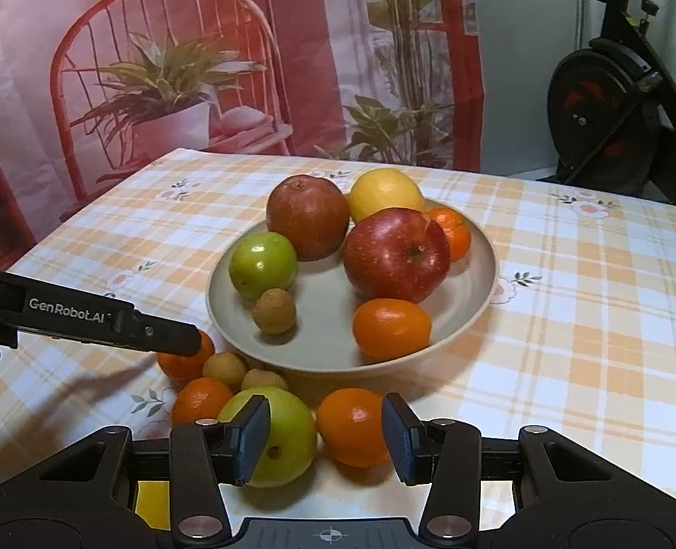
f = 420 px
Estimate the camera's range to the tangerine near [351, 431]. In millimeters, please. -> 173
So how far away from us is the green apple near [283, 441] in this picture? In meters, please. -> 0.167
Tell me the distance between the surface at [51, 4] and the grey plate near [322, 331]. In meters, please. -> 0.678
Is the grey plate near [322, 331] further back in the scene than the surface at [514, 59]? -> No.
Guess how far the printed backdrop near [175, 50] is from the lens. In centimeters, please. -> 60.5
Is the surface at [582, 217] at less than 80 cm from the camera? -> Yes.
